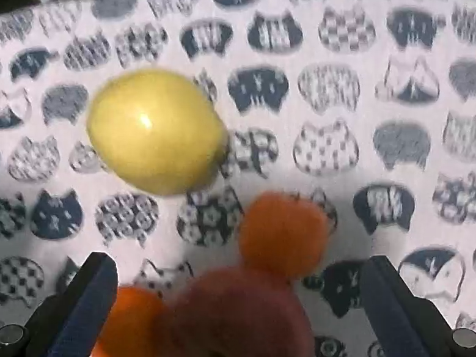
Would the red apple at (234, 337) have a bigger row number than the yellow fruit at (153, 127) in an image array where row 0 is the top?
Yes
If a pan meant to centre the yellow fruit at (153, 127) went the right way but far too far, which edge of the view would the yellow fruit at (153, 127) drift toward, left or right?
Right
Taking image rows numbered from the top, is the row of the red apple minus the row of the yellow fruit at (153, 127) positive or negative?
Positive
